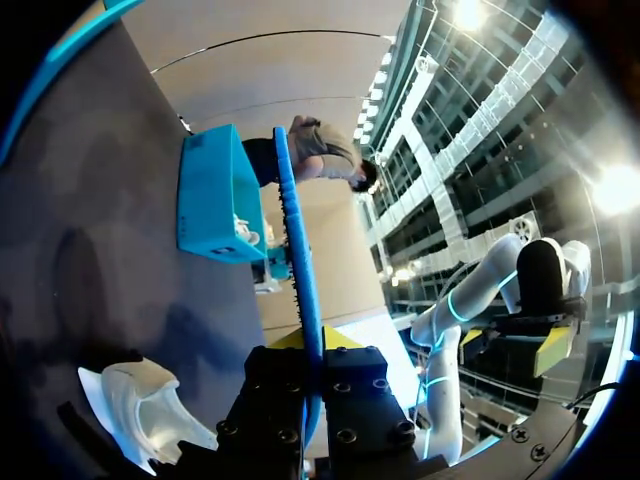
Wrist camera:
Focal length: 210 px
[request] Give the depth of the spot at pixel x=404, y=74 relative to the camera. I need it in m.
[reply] Estimated at 3.424 meters.
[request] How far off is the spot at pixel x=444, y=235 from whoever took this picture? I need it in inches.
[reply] Depth: 179.4 inches.
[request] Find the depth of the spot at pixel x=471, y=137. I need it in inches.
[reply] It's about 107.2 inches away.
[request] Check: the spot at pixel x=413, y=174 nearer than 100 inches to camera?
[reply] no
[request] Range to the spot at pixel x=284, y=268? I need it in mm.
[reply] Around 1995 millimeters.
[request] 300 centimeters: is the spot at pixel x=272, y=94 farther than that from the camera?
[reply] no
